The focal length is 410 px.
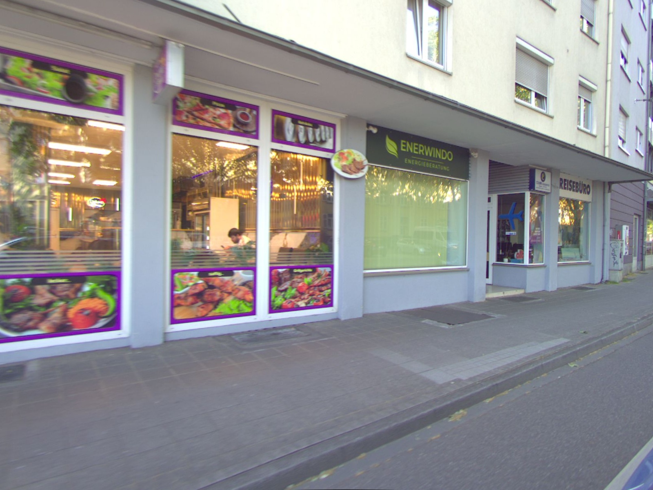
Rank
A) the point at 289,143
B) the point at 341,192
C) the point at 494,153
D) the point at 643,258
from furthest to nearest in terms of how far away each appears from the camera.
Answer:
the point at 643,258
the point at 494,153
the point at 341,192
the point at 289,143

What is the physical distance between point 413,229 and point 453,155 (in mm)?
1654

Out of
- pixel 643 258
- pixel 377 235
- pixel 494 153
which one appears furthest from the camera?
pixel 643 258

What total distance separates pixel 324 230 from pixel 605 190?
10523 mm

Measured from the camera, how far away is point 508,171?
34.3 ft

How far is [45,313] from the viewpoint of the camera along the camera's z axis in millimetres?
4365

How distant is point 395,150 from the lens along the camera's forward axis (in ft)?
23.5

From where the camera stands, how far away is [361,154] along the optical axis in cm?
639

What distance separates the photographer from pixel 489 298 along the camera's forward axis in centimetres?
867

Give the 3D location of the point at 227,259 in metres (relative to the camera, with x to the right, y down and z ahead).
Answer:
(-1.31, 0.19, 5.46)

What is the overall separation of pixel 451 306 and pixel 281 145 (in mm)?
4363

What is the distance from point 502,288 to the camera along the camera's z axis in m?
9.55

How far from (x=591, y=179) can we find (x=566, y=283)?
327cm

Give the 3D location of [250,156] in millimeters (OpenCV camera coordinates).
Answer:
(-1765, -1975, 9502)

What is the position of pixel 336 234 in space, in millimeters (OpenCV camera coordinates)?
(166, -167, 6520)

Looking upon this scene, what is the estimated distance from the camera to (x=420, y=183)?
8.47 meters

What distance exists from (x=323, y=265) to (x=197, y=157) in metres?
5.20

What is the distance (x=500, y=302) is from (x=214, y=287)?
5895 millimetres

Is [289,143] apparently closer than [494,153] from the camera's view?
Yes

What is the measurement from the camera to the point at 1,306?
4190 millimetres

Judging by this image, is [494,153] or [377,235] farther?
[494,153]

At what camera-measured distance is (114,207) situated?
17.4 m

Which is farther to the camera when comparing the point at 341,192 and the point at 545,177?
the point at 545,177
